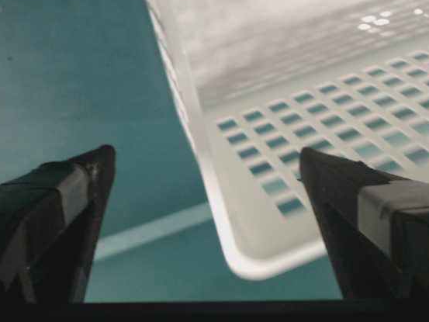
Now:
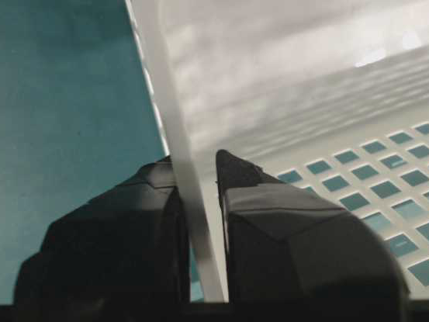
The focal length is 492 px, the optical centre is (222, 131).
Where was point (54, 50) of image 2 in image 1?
out of view
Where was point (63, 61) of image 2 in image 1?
[105, 3]
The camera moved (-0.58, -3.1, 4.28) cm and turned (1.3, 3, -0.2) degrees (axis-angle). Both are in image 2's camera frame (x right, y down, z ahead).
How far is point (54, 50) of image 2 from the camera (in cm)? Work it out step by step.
Match in image 1: out of view, so can't triangulate
Depth: about 20.7 cm
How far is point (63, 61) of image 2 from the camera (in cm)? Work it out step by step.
Match in image 1: (105, 3)
Lens distortion: small
Corrected for the turn = (105, 3) rotated by (-1.3, -3, 0.2) degrees = (79, 13)
Shift in y = 13 - 61 = -48 px
Pixels from centre = 13 - 131 = -118 px
Depth = (focal length * move down - pixels from centre * move ahead) / shift = (492 * (-3.1) - (-118) * 4.28) / (-48) = (-1525.2 - (-505.04)) / (-48) = -1020.16 / (-48) = 21.3 cm
